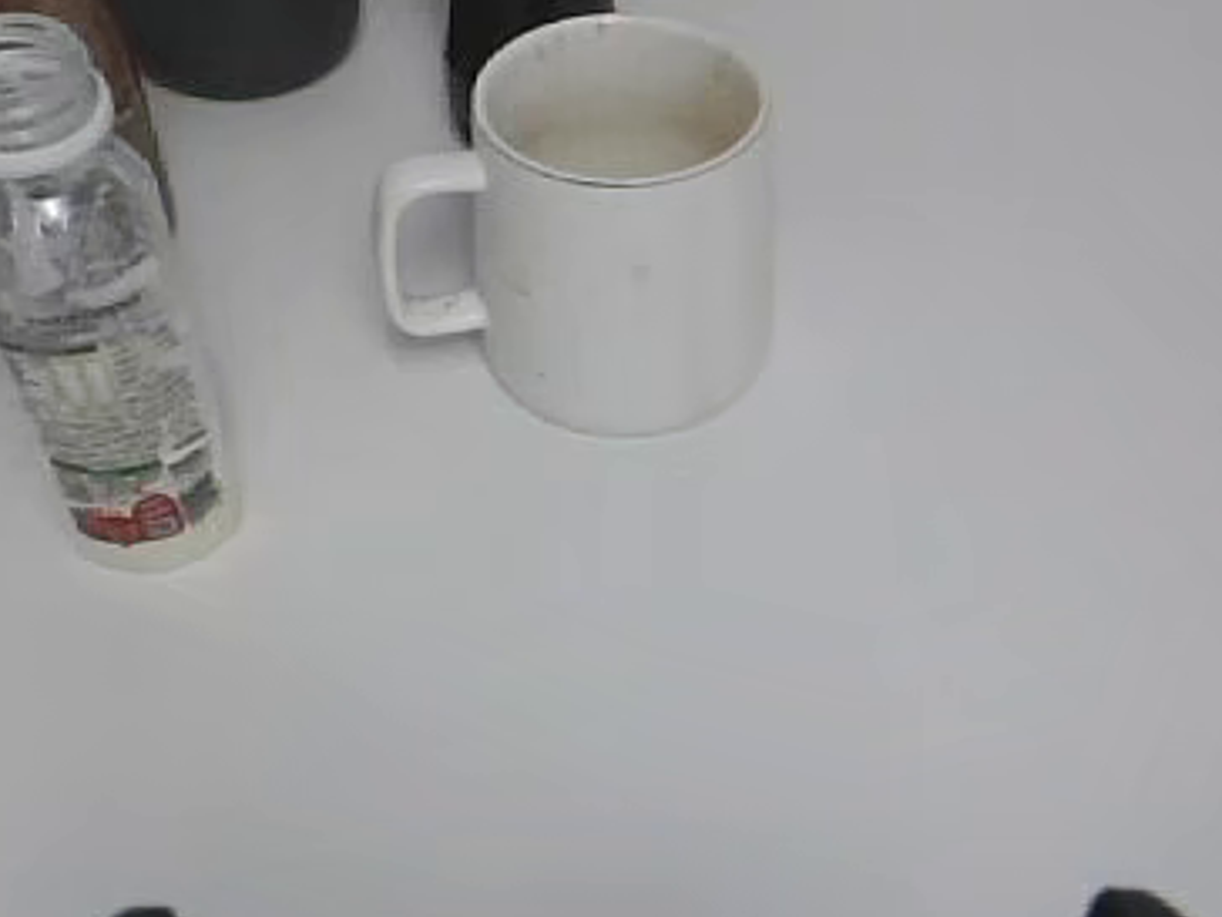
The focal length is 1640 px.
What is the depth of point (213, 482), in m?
0.44
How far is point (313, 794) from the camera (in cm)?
40.4
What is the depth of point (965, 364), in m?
0.50
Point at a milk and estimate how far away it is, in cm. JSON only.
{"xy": [85, 297], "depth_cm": 38.6}
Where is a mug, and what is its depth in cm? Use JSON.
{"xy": [602, 220], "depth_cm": 42.7}
